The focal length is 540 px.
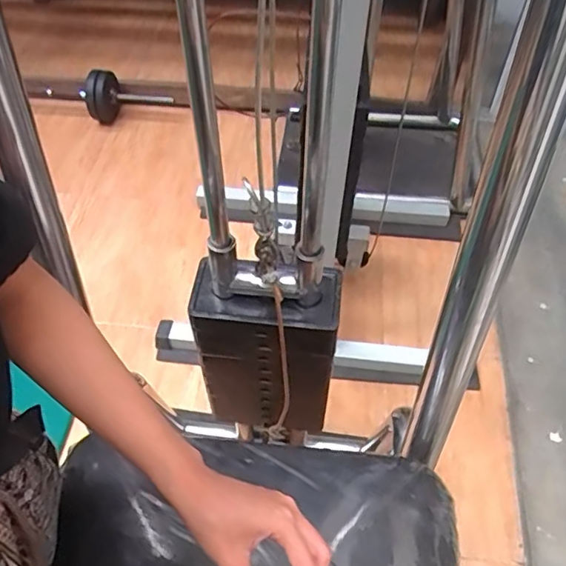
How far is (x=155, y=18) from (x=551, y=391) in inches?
85.62

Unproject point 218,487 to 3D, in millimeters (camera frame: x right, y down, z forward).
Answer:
(-48, 150, 399)

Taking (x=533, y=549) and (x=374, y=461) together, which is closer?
(x=374, y=461)

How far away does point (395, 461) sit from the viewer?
0.656m

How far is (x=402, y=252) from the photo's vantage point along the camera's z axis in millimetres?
1600

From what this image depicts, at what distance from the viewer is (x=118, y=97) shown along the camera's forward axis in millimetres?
1991

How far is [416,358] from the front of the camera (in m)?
1.286

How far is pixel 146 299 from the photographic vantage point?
1530 millimetres

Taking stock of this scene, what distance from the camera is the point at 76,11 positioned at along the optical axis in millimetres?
2443

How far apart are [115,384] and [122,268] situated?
1.254m

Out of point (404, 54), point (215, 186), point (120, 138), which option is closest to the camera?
point (215, 186)

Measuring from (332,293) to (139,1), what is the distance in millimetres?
2221

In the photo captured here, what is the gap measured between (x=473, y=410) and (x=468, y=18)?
121.2 cm

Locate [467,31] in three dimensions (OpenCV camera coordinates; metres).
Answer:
(0.594, -0.811, 1.744)

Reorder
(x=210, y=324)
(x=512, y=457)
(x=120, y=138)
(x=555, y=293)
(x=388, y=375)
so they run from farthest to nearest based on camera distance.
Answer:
(x=120, y=138) > (x=555, y=293) > (x=388, y=375) > (x=512, y=457) > (x=210, y=324)

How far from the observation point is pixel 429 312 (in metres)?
1.528

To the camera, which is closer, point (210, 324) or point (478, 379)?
point (210, 324)

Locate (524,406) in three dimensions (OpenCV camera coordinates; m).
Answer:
(0.569, 0.291, 1.276)

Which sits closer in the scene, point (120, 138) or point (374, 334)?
point (374, 334)

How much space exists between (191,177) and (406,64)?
3.557 feet

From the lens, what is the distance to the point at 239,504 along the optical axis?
390 millimetres

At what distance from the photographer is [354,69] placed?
79.1 centimetres

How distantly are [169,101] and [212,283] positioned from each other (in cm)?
137.5
